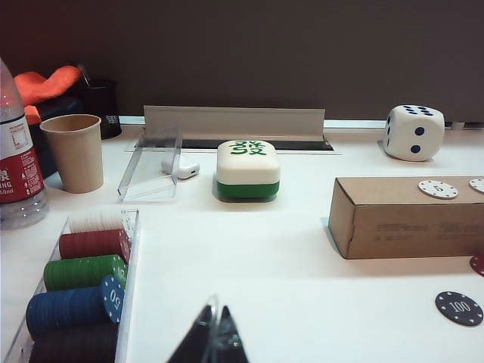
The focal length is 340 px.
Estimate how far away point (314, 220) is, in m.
0.433
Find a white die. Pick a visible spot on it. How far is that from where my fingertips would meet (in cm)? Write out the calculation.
Where the fingertips would meet: at (214, 320), depth ≈ 9.5 cm
White die: at (414, 131), depth ≈ 58.9 cm
Ahead = object depth - fingertip depth = 58.9 - 9.5 = 49.4 cm
Right of the fingertips ≈ 29.2 cm
Down from the fingertips ≈ -12.4 cm
Straight-line distance = sqrt(ahead^2 + right^2 + down^2) = sqrt(49.4^2 + 29.2^2 + (-12.4)^2) = 58.7 cm
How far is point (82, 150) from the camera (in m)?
0.453
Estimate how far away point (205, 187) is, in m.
0.506
